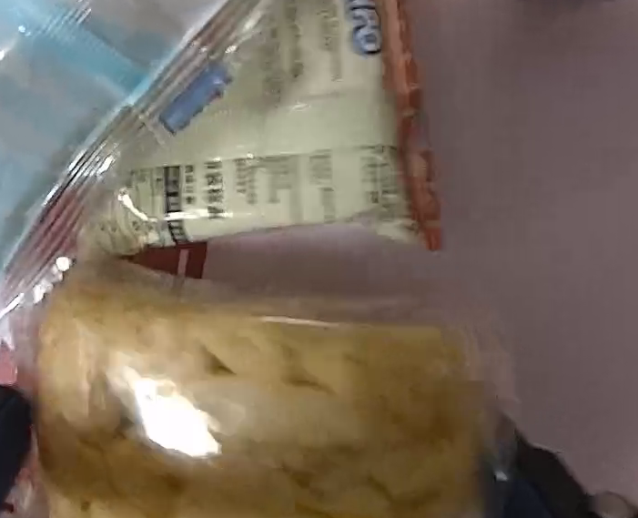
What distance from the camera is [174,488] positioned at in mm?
88

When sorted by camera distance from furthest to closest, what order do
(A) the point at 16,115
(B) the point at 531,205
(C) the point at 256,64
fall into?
(B) the point at 531,205, (C) the point at 256,64, (A) the point at 16,115

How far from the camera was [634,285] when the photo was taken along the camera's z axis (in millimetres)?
124

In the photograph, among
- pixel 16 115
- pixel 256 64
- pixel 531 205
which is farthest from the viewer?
pixel 531 205

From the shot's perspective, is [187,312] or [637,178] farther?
[637,178]

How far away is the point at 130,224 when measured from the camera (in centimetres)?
10.5

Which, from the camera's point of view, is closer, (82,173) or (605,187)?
(82,173)

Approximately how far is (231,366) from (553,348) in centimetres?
7.8

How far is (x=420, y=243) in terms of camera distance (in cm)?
12.1

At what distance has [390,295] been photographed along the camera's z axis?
0.12 m

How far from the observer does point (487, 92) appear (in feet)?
0.40

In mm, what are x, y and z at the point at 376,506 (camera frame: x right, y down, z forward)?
(11, 42, 87)

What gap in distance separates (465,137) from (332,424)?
7.0 centimetres

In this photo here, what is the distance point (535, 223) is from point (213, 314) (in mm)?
77

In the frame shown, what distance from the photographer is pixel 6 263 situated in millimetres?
87

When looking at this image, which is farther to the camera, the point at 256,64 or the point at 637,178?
the point at 637,178

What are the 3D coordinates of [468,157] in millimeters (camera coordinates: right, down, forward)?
(34, -22, 121)

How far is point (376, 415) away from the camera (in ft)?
0.29

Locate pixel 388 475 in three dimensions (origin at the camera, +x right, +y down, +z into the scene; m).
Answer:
(0.012, 0.036, 0.088)

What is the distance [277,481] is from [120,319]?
38 millimetres

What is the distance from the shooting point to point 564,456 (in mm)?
123

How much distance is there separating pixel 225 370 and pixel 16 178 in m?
0.05

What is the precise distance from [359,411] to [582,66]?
0.10 meters
